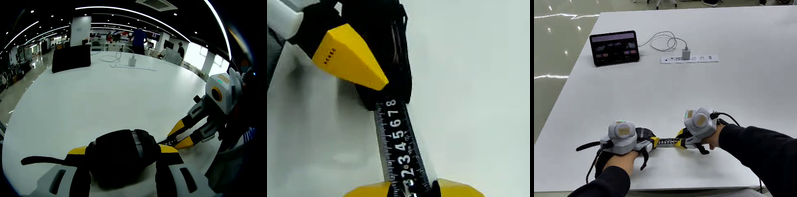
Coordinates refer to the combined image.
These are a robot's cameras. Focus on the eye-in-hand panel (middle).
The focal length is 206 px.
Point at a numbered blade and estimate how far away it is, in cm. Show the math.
Pixel: (398, 143)
Edges: (381, 159), (418, 146)
Apparent size = sqrt((418 - 381)^2 + (159 - 146)^2) = 39 px
Actual size: about 2.5 cm
Distance from the camera = focal length * actual size / apparent size = 206 * 2.5 / 39 = 13.2 cm
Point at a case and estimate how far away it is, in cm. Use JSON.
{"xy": [385, 26], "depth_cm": 13.5}
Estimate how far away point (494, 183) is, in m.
0.120
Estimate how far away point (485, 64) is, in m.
0.194
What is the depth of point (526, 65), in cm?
18.9
